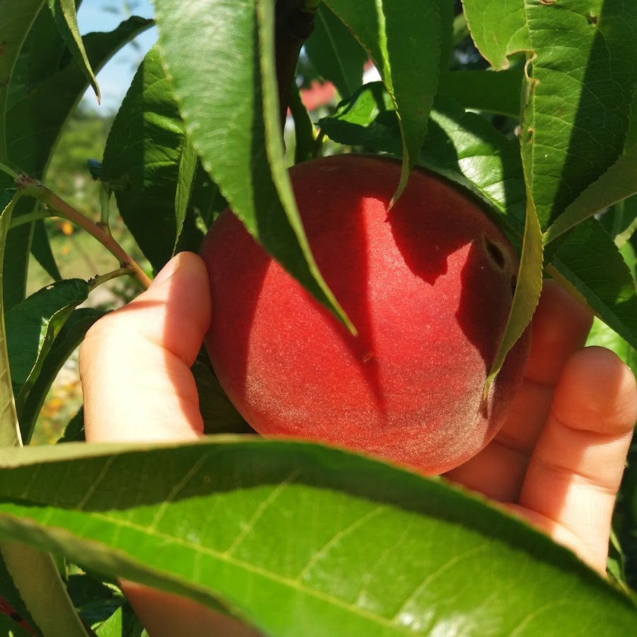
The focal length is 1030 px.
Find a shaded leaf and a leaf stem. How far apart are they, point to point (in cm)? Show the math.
Shaded leaf: pixel (151, 165), depth ≈ 23.0 cm
Leaf stem: pixel (84, 224), depth ≈ 22.7 cm
Difference across the image ≈ 2.0 cm
Depth difference = 23.0 - 22.7 = 0.3 cm
Straight-line distance = sqrt(difference across the image^2 + depth difference^2) = sqrt(2.0^2 + 0.3^2) = 2.0 cm
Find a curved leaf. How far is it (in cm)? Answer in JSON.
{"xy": [44, 133], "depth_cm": 24.9}
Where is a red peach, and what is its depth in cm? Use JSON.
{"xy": [391, 305], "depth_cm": 19.0}
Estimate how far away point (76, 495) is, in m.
0.15
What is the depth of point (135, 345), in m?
0.21
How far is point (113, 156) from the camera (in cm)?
23.1
